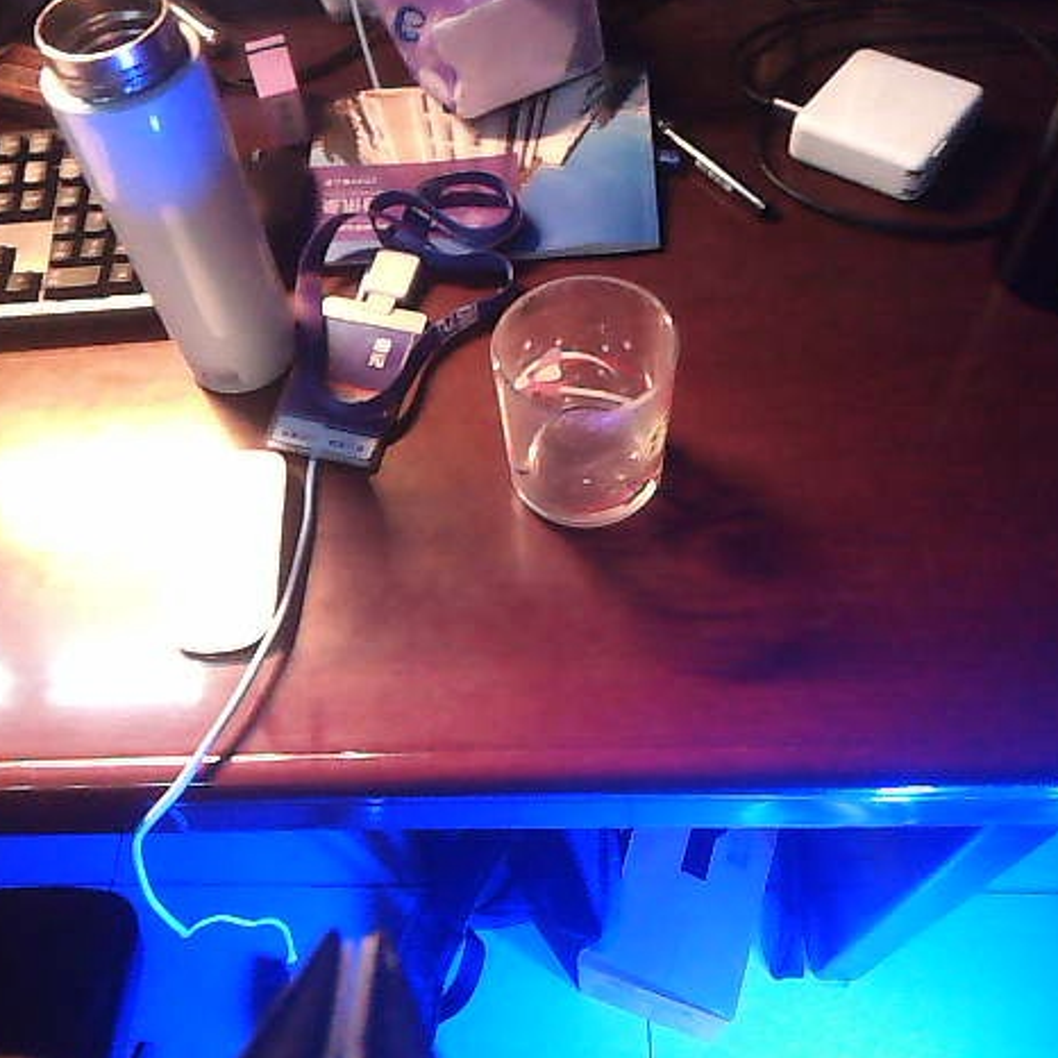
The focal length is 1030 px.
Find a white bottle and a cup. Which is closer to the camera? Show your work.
White bottle: at (128, 89), depth: about 41.6 cm
Cup: at (582, 350), depth: about 47.5 cm
Depths: 41.6 < 47.5
Answer: white bottle
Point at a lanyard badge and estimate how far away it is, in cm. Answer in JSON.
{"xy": [371, 350], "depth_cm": 56.0}
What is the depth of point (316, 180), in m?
0.63
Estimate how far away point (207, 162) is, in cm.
45.4
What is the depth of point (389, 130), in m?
0.65
